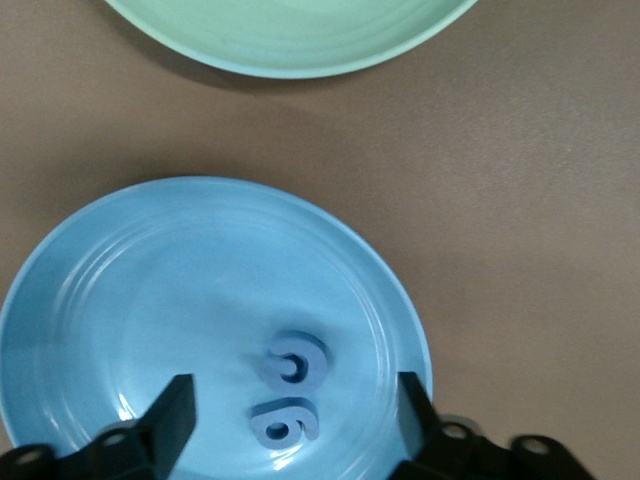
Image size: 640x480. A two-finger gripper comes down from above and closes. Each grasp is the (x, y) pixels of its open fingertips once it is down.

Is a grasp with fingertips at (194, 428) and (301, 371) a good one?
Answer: No

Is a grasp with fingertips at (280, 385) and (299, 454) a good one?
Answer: Yes

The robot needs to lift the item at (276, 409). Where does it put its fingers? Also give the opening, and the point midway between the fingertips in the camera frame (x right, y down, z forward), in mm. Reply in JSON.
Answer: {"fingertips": [[274, 382], [298, 458]], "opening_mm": 46, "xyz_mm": [-18, 93, 199]}

